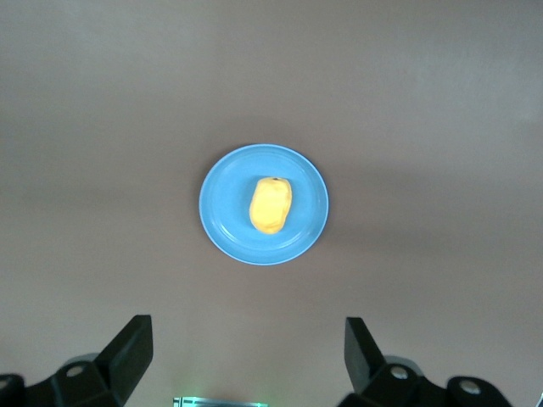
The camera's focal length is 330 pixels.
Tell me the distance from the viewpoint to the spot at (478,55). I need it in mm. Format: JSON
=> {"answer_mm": 459}
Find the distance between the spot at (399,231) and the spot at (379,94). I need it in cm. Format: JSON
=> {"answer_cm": 22.6}
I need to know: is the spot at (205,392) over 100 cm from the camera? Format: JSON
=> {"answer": false}
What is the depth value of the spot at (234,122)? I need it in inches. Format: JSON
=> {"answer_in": 18.9}
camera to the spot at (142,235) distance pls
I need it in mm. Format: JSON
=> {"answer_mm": 538}
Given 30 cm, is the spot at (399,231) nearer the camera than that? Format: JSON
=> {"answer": false}
